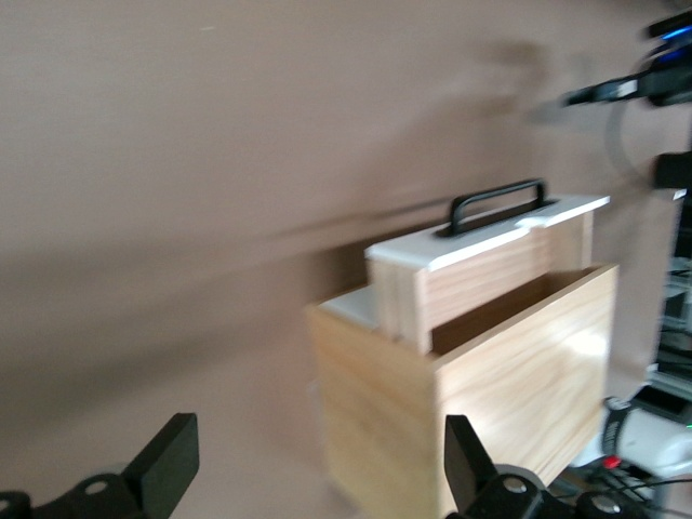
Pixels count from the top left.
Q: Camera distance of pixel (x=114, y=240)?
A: 0.362 meters
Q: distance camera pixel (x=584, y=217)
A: 0.528 meters
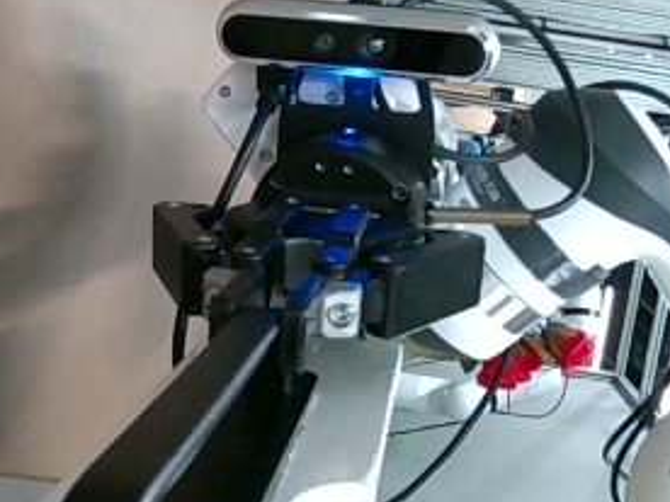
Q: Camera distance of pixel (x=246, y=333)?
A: 0.224 meters
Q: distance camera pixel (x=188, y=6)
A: 0.653 meters
